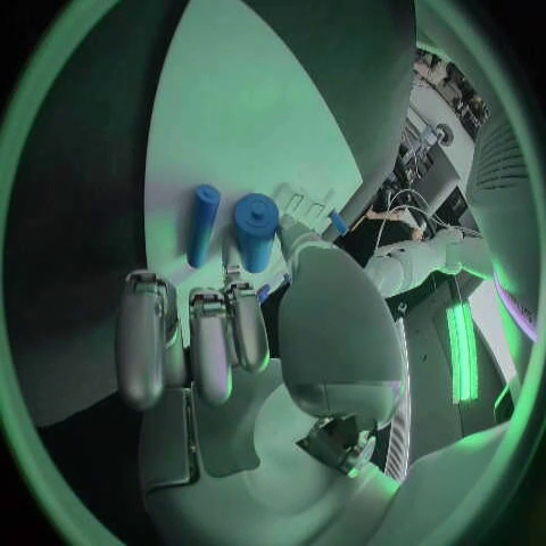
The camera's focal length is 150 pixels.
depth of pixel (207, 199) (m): 0.076
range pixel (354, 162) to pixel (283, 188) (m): 0.148
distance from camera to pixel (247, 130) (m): 0.074
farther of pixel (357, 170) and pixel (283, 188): pixel (357, 170)
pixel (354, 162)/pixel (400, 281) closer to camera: pixel (354, 162)
